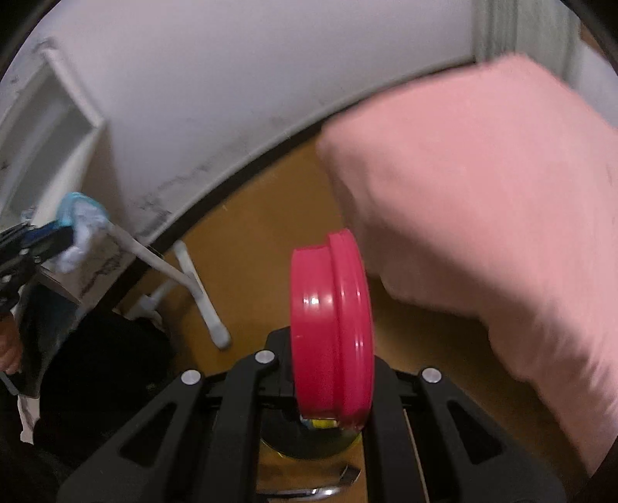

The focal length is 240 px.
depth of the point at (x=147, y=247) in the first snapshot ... 90.0 cm.
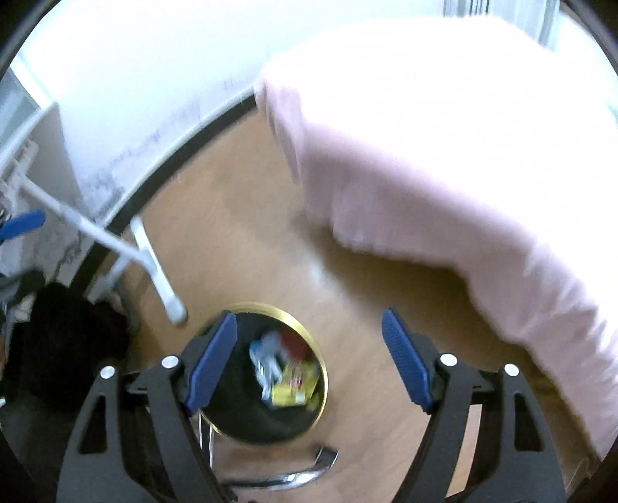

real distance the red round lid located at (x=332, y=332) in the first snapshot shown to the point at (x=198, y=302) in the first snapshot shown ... 84.6 cm.
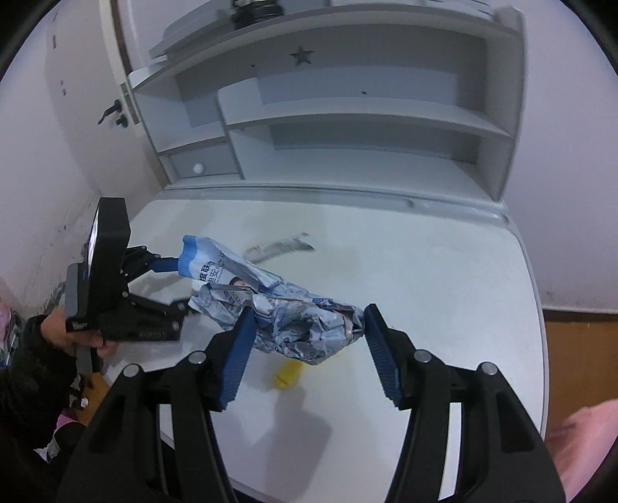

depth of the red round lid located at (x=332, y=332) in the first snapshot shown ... 6.4 cm.
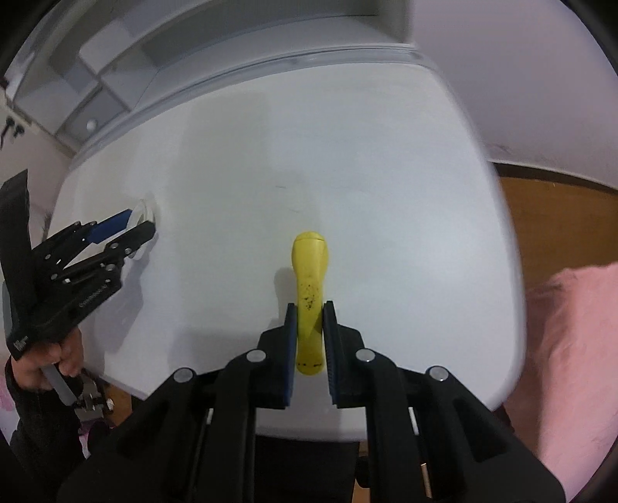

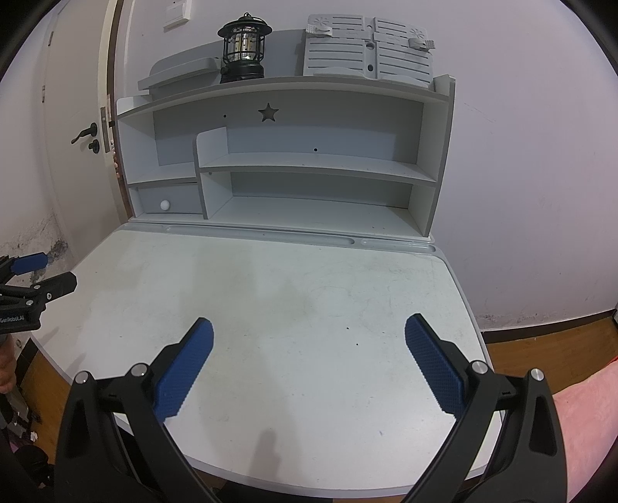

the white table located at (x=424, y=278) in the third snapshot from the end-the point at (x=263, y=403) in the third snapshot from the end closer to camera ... The point at (x=263, y=403) in the third snapshot from the end.
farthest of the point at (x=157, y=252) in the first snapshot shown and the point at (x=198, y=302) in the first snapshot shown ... The point at (x=157, y=252) in the first snapshot shown.
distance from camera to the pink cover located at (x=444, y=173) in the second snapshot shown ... 20.9 cm.
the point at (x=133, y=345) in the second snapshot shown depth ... 64.8 cm.
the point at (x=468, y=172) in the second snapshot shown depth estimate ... 19.6 cm.
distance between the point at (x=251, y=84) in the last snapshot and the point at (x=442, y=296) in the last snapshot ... 45.3 cm.
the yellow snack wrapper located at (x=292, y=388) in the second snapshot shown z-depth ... 45.8 cm.
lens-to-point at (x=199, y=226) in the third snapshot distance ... 36.9 cm.
